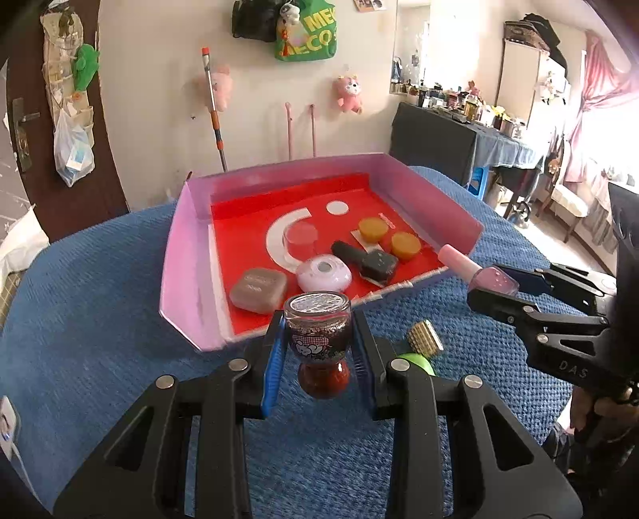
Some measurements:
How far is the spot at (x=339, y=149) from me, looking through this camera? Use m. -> 1.491
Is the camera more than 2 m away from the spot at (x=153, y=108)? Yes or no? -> no
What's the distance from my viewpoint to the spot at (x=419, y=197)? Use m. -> 0.326
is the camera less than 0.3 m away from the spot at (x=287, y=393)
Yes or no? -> yes
